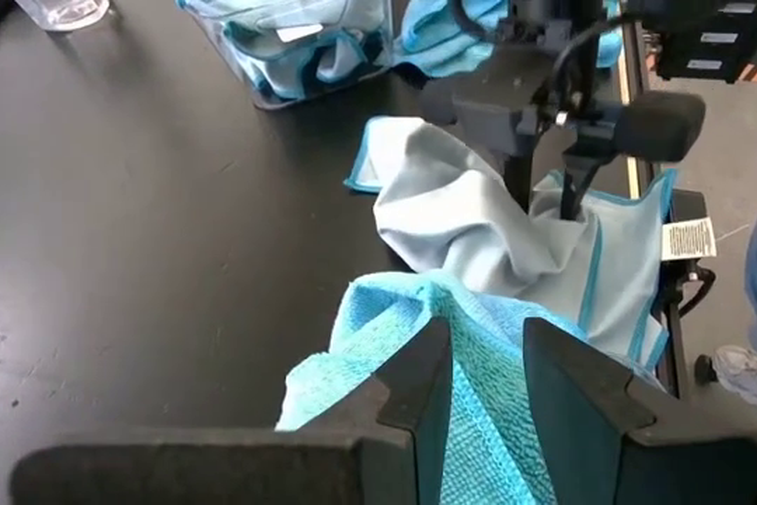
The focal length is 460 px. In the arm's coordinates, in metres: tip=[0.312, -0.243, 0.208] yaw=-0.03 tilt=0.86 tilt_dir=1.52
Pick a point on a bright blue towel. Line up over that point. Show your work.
Bright blue towel: at (432, 46)
Spot straight below the gripper: (457, 446)
Gap right in the picture ≈ -0.023 m
Gap up in the picture ≈ 0.361 m
Picture right, in the arm's axes = (cos(yaw), sin(yaw)) = (cos(-0.03), sin(-0.03)) = (1.000, -0.030)
Picture up, in the arm's axes = (-sin(yaw), cos(yaw)) = (0.030, 1.000)
Move = gap right × picture right + gap up × picture up = -0.023 × (1.000, -0.030) + 0.361 × (0.030, 1.000) = (-0.012, 0.362) m
New position = tip + move = (0.312, -0.243) + (-0.012, 0.362) = (0.300, 0.119) m
Distance to move = √((-0.012)² + 0.362²) = 0.362 m
Lined up already (within 0.02 m)? 0.362 ≥ 0.02, so no
